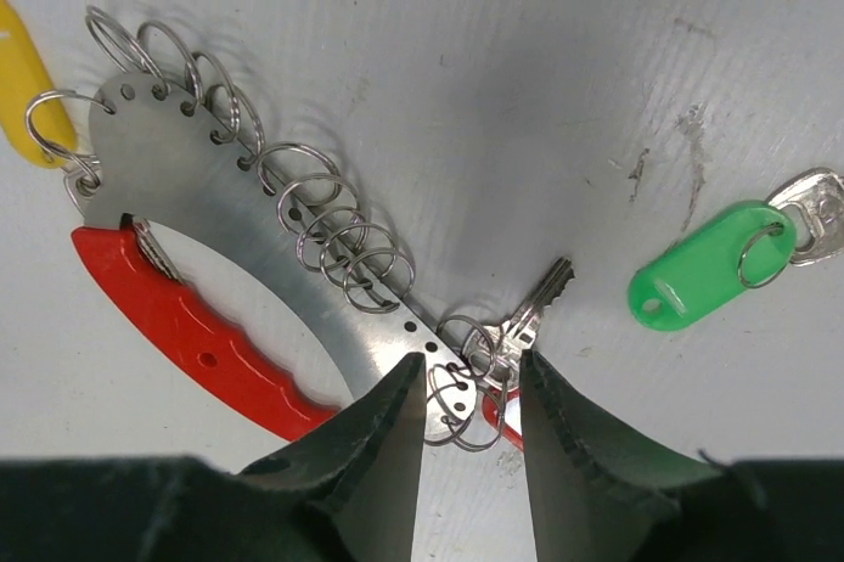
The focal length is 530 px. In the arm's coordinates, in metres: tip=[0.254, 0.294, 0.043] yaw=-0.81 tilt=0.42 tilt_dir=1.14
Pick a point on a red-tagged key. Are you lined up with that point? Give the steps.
Red-tagged key: at (529, 314)
Going straight down, the gripper lands at: (485, 313)
Gap right in the image ≈ 0.014 m
Gap up in the image ≈ 0.002 m
Image right, in the arm's axes = (cos(yaw), sin(yaw)) = (cos(-0.81), sin(-0.81)) = (0.689, -0.724)
Image up, in the arm's axes = (-sin(yaw), cos(yaw)) = (0.724, 0.689)
Move = gap right × image right + gap up × image up = 0.014 × (0.689, -0.724) + 0.002 × (0.724, 0.689) = (0.011, -0.009) m
Goal = tip + move = (0.254, 0.294) + (0.011, -0.009) = (0.265, 0.285) m
Length of the move = √(0.011² + (-0.009)²) = 0.014 m
Lined up (within 0.02 m)? 0.014 < 0.02, so yes
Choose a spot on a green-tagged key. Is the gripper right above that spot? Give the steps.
Green-tagged key: at (709, 268)
Going straight down, the gripper lands at: (485, 313)
Gap right in the image ≈ 0.065 m
Gap up in the image ≈ 0.024 m
Image right, in the arm's axes = (cos(yaw), sin(yaw)) = (cos(-0.81), sin(-0.81)) = (0.689, -0.724)
Image up, in the arm's axes = (-sin(yaw), cos(yaw)) = (0.724, 0.689)
Move = gap right × image right + gap up × image up = 0.065 × (0.689, -0.724) + 0.024 × (0.724, 0.689) = (0.062, -0.031) m
Goal = tip + move = (0.254, 0.294) + (0.062, -0.031) = (0.316, 0.263) m
Length of the move = √(0.062² + (-0.031)²) = 0.069 m
Lined up (within 0.02 m)? 0.069 ≥ 0.02, so no
